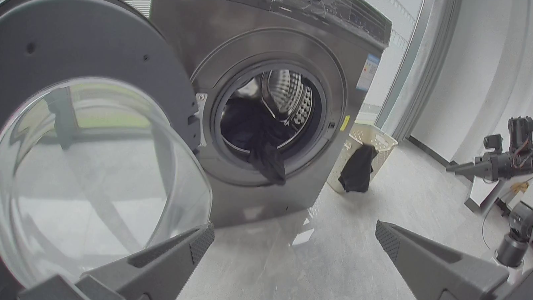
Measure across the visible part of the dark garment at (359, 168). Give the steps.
True span ≈ 14.0 cm
Edges: (345, 164), (372, 172)
Span in pixels = √((372 - 345)² + (172 - 164)²) = 28 px
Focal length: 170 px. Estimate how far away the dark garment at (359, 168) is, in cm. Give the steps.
Distance from the camera = focal length × true span / span in pixels = 170 × 14.0 / 28 = 85.0 cm
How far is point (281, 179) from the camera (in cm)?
50.5
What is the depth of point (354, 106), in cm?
53.0
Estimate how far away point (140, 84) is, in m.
0.153
